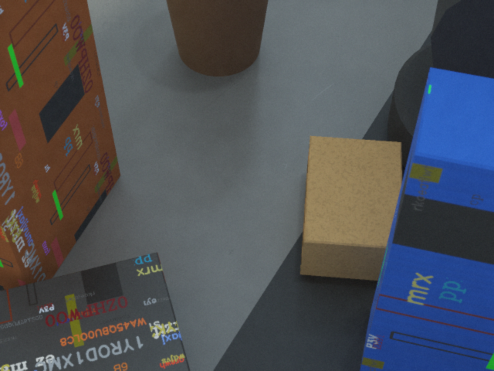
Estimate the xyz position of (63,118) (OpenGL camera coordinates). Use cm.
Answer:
(-8.4, 3.1, -39.3)

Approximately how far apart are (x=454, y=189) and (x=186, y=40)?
0.265m

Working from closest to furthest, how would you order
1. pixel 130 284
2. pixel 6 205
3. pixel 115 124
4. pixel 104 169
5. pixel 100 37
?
pixel 6 205 < pixel 130 284 < pixel 104 169 < pixel 115 124 < pixel 100 37

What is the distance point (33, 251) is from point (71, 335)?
4.7 centimetres

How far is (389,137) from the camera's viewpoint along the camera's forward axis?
48.9cm

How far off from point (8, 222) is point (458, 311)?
7.67 inches

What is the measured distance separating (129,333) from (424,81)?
0.214 meters

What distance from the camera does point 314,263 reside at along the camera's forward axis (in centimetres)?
43.0

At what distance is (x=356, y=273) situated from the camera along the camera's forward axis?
1.424 ft

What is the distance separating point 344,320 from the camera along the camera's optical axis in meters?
0.425

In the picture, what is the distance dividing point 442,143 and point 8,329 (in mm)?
223

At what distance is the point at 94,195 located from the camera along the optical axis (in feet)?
1.488

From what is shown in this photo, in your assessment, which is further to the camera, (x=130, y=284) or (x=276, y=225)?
(x=276, y=225)

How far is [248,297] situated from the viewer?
433 millimetres

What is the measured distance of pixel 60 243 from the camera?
17.10 inches

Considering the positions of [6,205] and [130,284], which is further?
[130,284]

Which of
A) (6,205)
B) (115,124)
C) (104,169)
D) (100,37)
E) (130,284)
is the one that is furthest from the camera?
(100,37)

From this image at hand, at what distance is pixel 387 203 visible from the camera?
428 millimetres

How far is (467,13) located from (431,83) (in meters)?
0.105

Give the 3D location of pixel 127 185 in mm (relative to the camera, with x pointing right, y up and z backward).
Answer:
(-66, 0, -475)

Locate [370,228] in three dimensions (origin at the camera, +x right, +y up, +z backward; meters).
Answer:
(0.060, -0.021, -0.419)

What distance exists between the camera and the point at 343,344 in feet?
1.370

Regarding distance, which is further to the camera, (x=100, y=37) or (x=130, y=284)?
(x=100, y=37)
